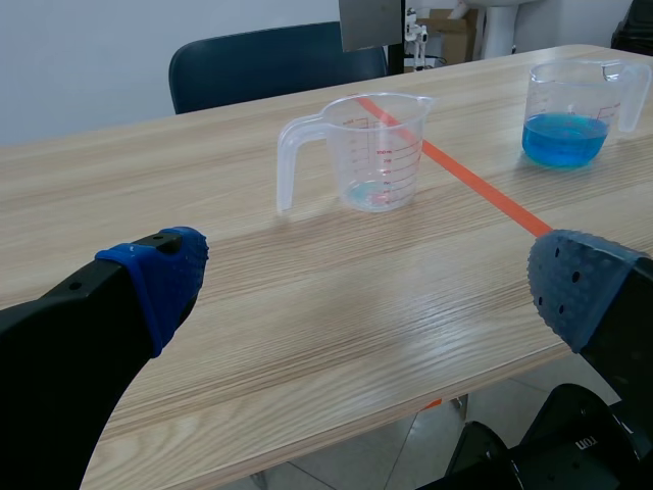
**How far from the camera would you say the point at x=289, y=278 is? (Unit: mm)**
312 mm

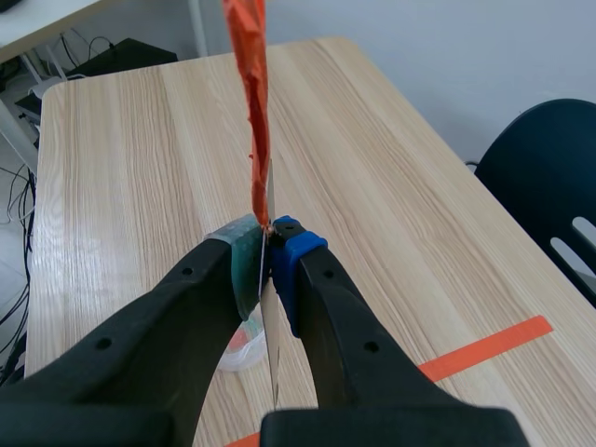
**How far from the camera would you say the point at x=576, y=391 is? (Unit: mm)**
362 mm

